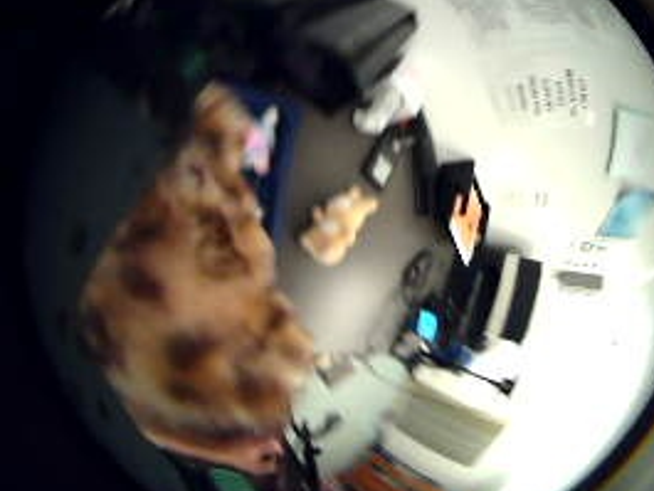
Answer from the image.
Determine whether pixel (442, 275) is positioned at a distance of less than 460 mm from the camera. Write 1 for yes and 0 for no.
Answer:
0
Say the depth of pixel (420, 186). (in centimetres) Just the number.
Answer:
51.4
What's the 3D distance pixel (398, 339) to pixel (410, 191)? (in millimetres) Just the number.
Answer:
526
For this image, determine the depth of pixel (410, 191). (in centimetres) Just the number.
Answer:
52.1
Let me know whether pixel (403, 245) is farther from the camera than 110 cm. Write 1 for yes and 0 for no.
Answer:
0
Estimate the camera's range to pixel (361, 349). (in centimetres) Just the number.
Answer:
51.6
